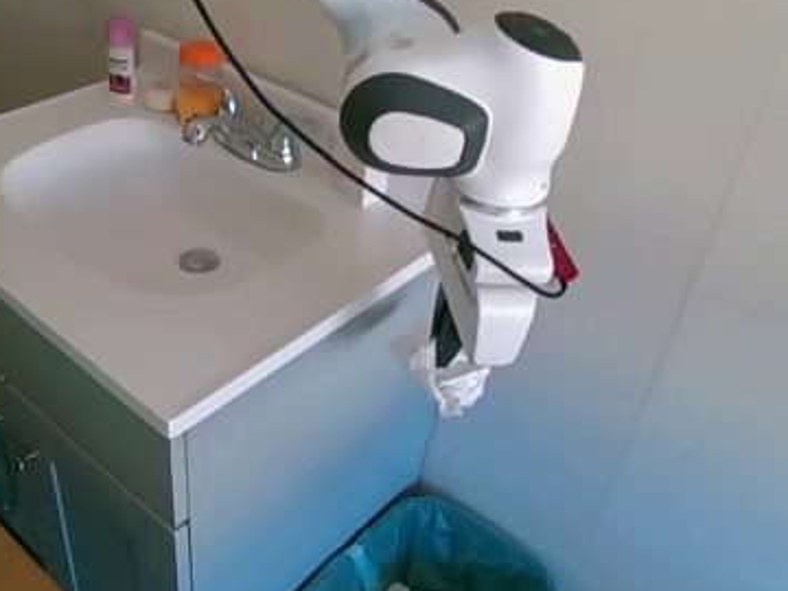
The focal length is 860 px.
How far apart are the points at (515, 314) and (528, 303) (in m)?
0.01
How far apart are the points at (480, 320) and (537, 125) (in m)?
0.15
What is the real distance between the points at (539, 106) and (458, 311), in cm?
19.4
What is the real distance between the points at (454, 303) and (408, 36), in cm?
23.0
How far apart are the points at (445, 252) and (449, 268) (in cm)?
2.0
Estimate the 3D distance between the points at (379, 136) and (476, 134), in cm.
6.9
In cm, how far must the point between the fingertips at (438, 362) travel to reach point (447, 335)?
5.4
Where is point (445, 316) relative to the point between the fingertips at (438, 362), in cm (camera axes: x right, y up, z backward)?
-0.3, 4.8, 5.0
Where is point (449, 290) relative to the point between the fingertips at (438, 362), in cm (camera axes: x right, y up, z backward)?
-0.5, 7.3, 8.4
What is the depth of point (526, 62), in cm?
59.8
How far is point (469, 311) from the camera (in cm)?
70.1
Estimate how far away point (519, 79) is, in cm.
60.5
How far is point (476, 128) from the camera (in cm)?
61.5
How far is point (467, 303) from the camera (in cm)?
70.7
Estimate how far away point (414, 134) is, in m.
0.62
